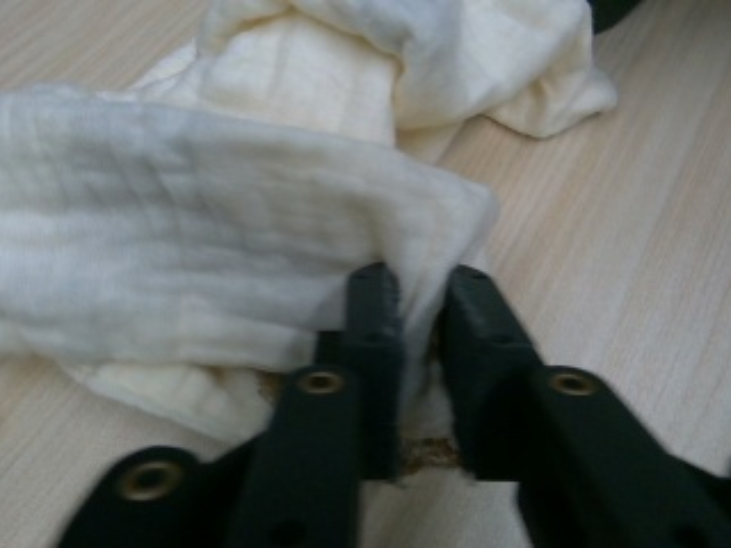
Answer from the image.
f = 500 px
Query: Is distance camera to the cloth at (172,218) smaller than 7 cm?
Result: nope
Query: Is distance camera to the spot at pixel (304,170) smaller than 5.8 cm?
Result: nope
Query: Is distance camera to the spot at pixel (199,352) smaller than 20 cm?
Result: yep
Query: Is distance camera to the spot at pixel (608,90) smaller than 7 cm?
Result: nope
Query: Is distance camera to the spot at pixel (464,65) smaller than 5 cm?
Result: nope
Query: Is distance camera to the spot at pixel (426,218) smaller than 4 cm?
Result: nope
